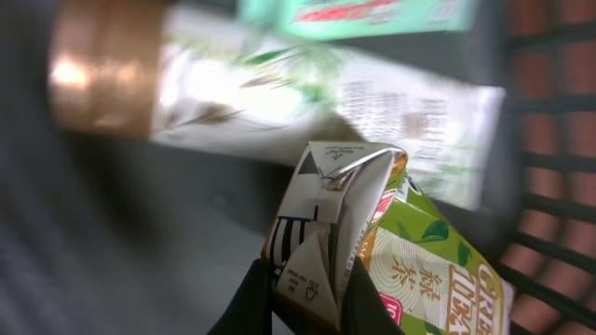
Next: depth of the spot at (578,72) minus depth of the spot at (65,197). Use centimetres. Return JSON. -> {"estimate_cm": 3.2}
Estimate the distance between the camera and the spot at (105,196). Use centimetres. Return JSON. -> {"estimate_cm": 13.7}
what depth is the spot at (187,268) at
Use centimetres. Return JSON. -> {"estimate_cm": 15.4}
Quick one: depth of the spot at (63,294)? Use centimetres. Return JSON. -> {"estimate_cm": 13.7}
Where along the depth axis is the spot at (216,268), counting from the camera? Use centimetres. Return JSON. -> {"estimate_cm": 15.8}
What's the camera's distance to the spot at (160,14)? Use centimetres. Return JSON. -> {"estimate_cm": 13.0}
